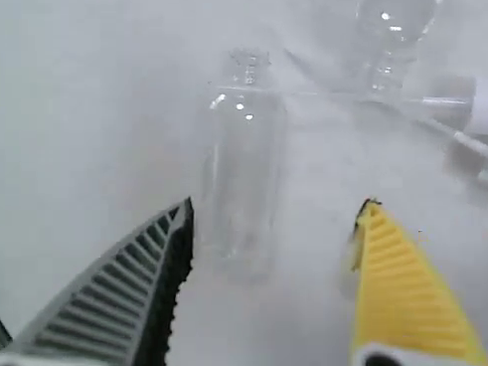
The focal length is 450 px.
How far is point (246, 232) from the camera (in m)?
0.262
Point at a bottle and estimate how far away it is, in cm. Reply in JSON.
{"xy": [245, 111], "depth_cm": 24.2}
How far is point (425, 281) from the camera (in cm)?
9.6
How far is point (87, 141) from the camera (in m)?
0.308
